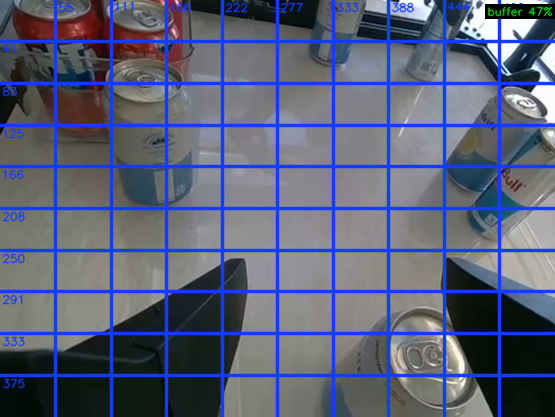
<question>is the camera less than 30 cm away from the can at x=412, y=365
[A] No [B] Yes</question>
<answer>B</answer>
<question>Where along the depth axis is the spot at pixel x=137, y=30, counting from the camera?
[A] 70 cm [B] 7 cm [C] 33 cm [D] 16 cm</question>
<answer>C</answer>
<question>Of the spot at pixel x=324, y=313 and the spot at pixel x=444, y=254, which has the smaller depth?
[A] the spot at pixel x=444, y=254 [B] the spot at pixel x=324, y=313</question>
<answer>B</answer>
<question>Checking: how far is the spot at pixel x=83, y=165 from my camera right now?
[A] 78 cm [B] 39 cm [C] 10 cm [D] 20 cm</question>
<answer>B</answer>
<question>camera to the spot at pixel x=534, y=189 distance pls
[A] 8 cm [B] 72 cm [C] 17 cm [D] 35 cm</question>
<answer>D</answer>
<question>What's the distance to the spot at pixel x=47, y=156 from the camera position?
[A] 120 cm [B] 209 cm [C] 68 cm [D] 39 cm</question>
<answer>D</answer>
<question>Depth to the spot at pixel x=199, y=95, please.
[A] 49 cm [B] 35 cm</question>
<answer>A</answer>
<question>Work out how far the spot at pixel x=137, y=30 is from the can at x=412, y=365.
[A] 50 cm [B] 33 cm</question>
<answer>B</answer>
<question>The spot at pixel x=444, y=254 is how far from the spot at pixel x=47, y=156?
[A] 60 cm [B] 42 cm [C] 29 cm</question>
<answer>B</answer>
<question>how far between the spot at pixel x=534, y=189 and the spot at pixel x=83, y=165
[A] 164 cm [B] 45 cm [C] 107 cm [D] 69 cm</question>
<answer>B</answer>
